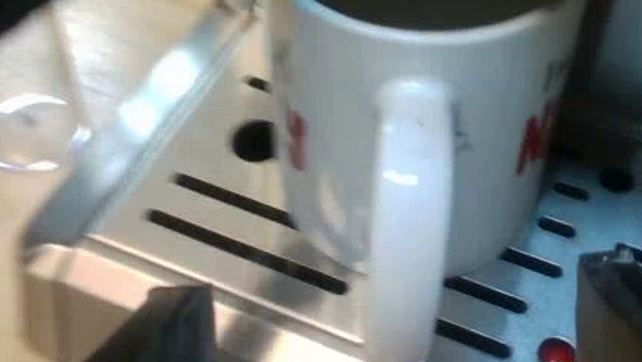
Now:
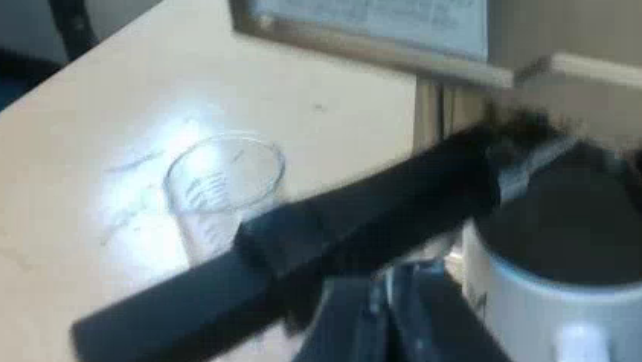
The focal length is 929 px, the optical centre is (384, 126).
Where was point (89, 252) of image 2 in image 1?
out of view
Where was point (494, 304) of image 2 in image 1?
[294, 58]
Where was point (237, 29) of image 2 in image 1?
out of view
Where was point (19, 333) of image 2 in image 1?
out of view
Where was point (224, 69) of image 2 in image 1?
out of view
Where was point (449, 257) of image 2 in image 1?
[260, 12]
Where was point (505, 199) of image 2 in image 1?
out of view
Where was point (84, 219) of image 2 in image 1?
out of view
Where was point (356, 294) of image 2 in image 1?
on the gripper
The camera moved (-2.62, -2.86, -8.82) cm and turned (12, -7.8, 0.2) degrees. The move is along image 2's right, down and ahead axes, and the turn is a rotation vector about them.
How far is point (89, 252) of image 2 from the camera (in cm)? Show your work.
Match in image 1: out of view, so can't triangulate
Depth ≈ 53.1 cm
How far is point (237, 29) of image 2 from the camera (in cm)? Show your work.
Match in image 1: out of view, so can't triangulate
Depth ≈ 27.0 cm
